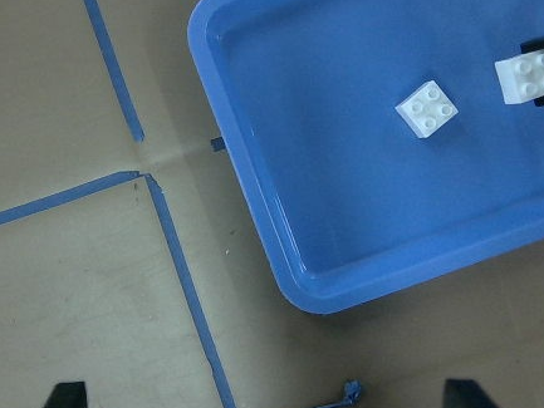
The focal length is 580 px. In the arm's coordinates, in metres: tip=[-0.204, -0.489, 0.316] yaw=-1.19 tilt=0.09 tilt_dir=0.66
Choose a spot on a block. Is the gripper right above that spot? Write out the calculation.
Block: pixel (427, 107)
Spot straight below the gripper: (251, 237)
Gap right in the image ≈ 0.137 m
Gap up in the image ≈ 0.103 m
Image right, in the arm's axes = (cos(yaw), sin(yaw)) = (cos(-1.19), sin(-1.19)) = (0.372, -0.928)
Image up, in the arm's axes = (-sin(yaw), cos(yaw)) = (0.928, 0.372)
Move = gap right * image right + gap up * image up = 0.137 * (0.372, -0.928) + 0.103 * (0.928, 0.372) = (0.147, -0.089) m
Goal = tip + move = (-0.204, -0.489) + (0.147, -0.089) = (-0.057, -0.578) m
Distance to move = sqrt(0.147^2 + (-0.089)^2) = 0.172 m
Lined up (within 0.02 m)? 0.172 >= 0.02, so no
